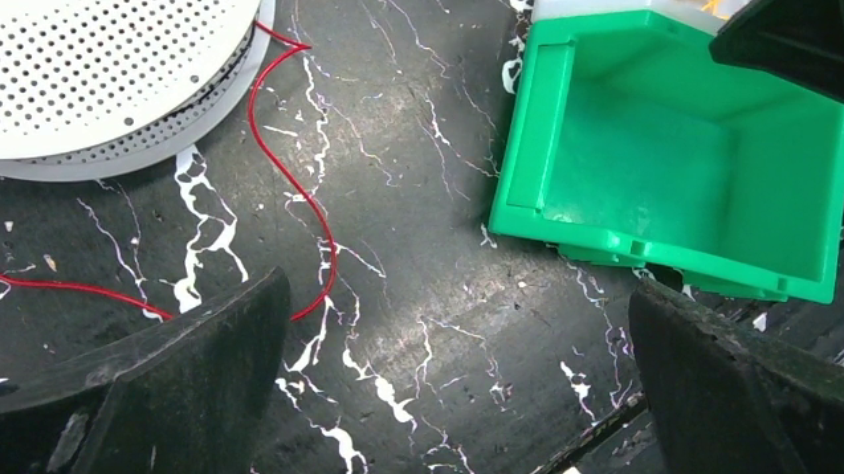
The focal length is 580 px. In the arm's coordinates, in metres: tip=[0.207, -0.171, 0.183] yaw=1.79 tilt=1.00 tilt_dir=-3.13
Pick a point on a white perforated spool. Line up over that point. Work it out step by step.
White perforated spool: pixel (66, 49)
Where the gripper would land: (363, 275)
Offset right in the image ~ -0.124 m
Offset up in the image ~ 0.087 m
Image right, in the arm's axes = (cos(yaw), sin(yaw)) = (cos(1.79), sin(1.79)) = (-0.217, 0.976)
Image up, in the arm's axes = (-sin(yaw), cos(yaw)) = (-0.976, -0.217)
Move = offset right * image right + offset up * image up = -0.124 * (-0.217, 0.976) + 0.087 * (-0.976, -0.217) = (-0.058, -0.140) m
Goal = tip + move = (0.207, -0.171) + (-0.058, -0.140) = (0.149, -0.311) m
Length of the move = sqrt((-0.058)**2 + (-0.140)**2) = 0.152 m
Lined up already (within 0.02 m)? 0.152 >= 0.02, so no
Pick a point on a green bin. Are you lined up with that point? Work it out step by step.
Green bin: pixel (675, 168)
Where the gripper would land: (363, 275)
Offset right in the image ~ 0.199 m
Offset up in the image ~ 0.067 m
Image right, in the arm's axes = (cos(yaw), sin(yaw)) = (cos(1.79), sin(1.79)) = (-0.217, 0.976)
Image up, in the arm's axes = (-sin(yaw), cos(yaw)) = (-0.976, -0.217)
Move = offset right * image right + offset up * image up = 0.199 * (-0.217, 0.976) + 0.067 * (-0.976, -0.217) = (-0.109, 0.180) m
Goal = tip + move = (0.207, -0.171) + (-0.109, 0.180) = (0.098, 0.009) m
Length of the move = sqrt((-0.109)**2 + 0.180**2) = 0.210 m
Lined up (within 0.02 m)? 0.210 >= 0.02, so no
